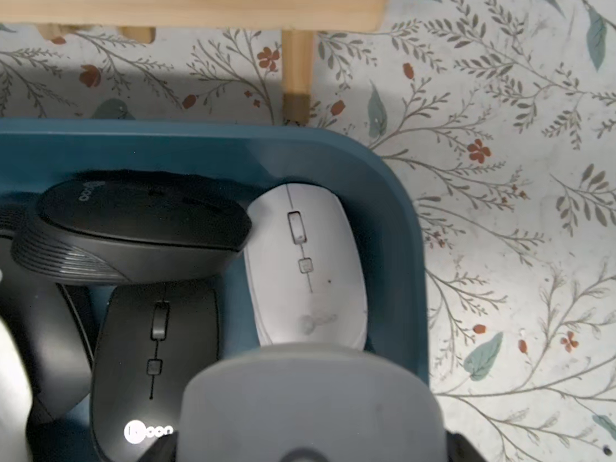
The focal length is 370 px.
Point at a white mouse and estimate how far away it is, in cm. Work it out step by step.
Pixel: (303, 260)
Edge pixels: (247, 278), (359, 260)
Size in pixels = √((359 − 247)² + (278 − 260)²) = 113 px
Real size ≈ 5.8 cm
Distance from the camera = focal length × real size / size in pixels = 370 × 5.8 / 113 = 19.0 cm
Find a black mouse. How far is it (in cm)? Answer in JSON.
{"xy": [44, 311], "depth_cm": 16.8}
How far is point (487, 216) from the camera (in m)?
0.234
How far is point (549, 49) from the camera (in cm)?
24.5
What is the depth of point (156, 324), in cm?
17.8
